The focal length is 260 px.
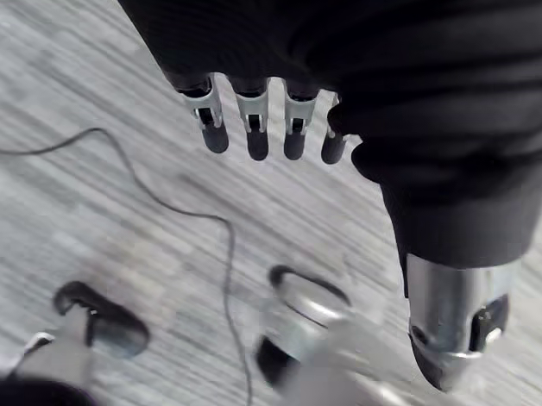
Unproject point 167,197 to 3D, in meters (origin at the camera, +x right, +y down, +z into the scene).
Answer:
(-0.215, -0.011, 0.553)

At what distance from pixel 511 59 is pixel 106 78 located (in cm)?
65.9

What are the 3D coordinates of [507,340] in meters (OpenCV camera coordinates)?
(0.677, 0.396, 0.711)

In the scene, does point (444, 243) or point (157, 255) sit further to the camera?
point (157, 255)

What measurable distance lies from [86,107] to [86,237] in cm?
25.6

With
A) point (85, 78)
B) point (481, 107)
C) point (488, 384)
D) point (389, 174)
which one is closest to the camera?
point (481, 107)

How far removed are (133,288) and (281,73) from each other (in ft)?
1.861

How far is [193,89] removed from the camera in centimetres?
12.1

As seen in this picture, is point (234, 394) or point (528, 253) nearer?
point (234, 394)

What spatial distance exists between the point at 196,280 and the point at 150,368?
19.1cm

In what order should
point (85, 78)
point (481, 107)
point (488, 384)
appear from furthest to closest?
point (488, 384) > point (85, 78) > point (481, 107)

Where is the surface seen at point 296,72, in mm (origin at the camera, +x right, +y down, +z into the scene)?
(8, -41, 84)

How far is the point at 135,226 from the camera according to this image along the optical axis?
53.9 cm

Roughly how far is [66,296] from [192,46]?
23.45 inches

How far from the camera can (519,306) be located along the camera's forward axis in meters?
0.734

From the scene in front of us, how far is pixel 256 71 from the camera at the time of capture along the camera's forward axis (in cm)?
8.7

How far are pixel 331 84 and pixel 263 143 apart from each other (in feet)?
0.360

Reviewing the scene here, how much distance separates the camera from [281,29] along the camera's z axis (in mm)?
64

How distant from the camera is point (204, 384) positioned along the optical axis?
1.775 feet

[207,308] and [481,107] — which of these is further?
[207,308]

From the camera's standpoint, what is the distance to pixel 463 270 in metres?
0.093

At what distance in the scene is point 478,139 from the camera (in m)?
0.057

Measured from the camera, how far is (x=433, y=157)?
0.208 feet
